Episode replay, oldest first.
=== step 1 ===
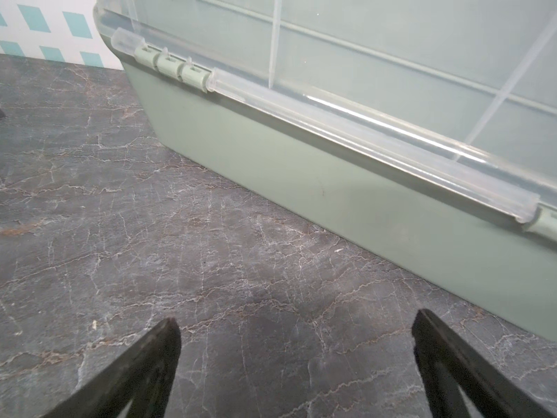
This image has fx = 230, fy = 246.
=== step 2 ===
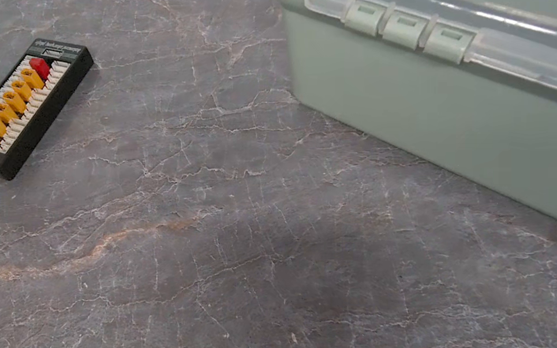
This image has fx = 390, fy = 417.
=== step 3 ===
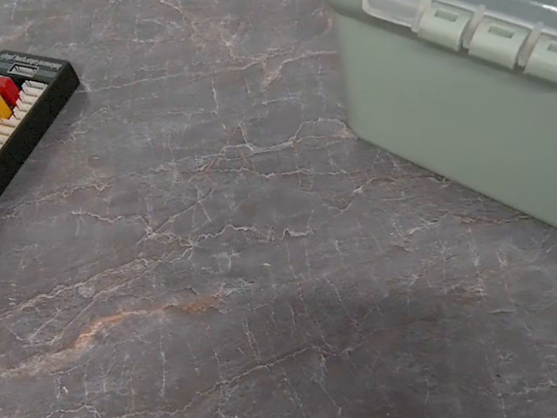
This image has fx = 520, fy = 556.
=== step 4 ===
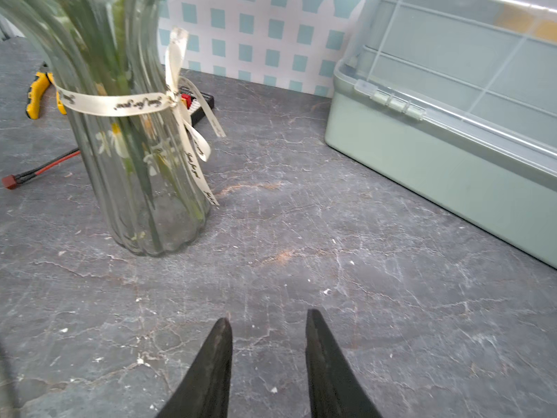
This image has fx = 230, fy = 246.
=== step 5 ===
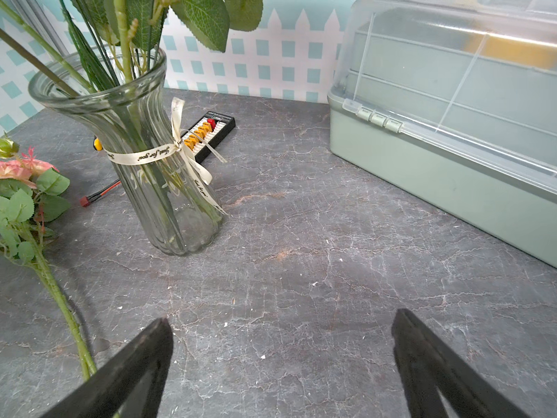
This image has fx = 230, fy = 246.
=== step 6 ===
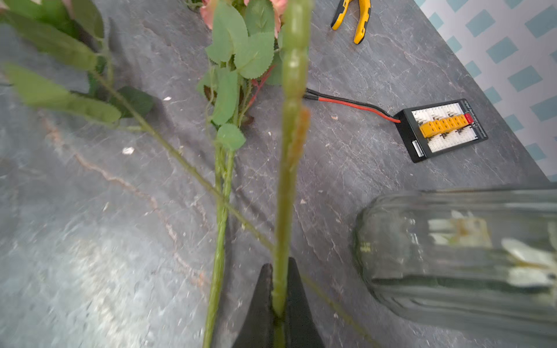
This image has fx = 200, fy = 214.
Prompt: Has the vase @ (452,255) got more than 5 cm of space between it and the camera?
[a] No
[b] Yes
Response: [b]

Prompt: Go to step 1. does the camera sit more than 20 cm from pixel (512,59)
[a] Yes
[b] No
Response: [b]

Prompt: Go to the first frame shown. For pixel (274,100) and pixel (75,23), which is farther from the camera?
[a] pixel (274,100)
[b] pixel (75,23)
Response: [b]

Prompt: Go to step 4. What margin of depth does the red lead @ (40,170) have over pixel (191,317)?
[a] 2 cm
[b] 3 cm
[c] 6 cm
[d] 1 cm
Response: [c]

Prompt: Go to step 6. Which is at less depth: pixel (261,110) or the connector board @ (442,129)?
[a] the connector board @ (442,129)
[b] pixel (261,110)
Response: [b]

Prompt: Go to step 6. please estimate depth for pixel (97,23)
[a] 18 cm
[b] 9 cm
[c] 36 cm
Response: [a]

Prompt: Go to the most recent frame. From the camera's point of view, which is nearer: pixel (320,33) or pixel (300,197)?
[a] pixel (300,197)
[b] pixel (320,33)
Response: [a]

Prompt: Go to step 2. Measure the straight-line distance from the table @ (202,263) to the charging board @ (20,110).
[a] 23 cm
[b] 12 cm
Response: [a]

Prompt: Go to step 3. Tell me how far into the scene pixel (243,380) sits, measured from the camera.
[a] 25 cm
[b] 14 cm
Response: [a]

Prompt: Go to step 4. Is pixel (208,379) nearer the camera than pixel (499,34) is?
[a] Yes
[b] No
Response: [a]

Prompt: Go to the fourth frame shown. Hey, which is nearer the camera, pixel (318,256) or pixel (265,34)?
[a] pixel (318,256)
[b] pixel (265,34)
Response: [a]

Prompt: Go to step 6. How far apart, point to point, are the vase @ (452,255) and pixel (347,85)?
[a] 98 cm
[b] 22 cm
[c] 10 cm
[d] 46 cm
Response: [b]

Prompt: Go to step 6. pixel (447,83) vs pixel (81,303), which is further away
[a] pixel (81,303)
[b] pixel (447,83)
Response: [b]

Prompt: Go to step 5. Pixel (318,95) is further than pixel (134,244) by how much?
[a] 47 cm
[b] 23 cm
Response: [b]

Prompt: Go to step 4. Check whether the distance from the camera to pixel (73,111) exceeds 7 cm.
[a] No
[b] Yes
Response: [b]

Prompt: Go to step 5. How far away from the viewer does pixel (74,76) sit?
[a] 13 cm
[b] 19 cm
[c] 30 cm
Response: [b]

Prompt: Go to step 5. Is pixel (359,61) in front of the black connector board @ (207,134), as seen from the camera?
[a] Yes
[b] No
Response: [a]

